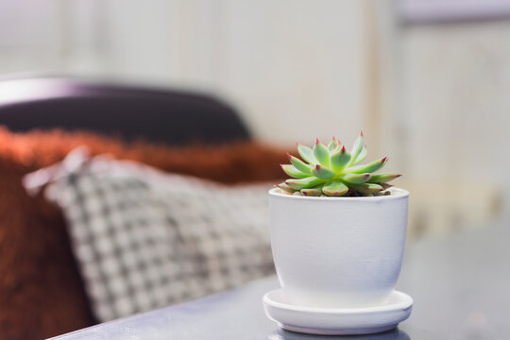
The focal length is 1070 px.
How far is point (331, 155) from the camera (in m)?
0.68
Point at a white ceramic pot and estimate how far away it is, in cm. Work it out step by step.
Pixel: (338, 247)
Endpoints: (272, 247), (403, 246)
Size in the image = √((403 − 272)² + (247 − 246)²) = 131 px
Physical size ≈ 8.4 cm
Distance from the camera = focal length × physical size / size in the image = 1070 × 8.4 / 131 = 68.6 cm
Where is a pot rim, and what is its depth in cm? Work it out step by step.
Pixel: (341, 198)
Endpoints: (270, 195), (408, 195)
Size in the image = 408 − 270 = 138 px
Physical size ≈ 9.1 cm
Distance from the camera = focal length × physical size / size in the image = 1070 × 9.1 / 138 = 70.6 cm
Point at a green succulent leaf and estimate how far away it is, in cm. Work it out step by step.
Pixel: (368, 166)
Endpoints: (348, 171), (387, 161)
Size in the image = √((387 − 348)² + (171 − 161)²) = 40 px
Physical size ≈ 2.6 cm
Distance from the camera = focal length × physical size / size in the image = 1070 × 2.6 / 40 = 69.5 cm
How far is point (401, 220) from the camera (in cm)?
69.3
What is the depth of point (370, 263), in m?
0.69
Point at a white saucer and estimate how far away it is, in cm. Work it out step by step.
Pixel: (336, 316)
Endpoints: (266, 314), (408, 316)
Size in the image = √((408 − 266)² + (316 − 314)²) = 142 px
Physical size ≈ 9.1 cm
Distance from the camera = focal length × physical size / size in the image = 1070 × 9.1 / 142 = 68.6 cm
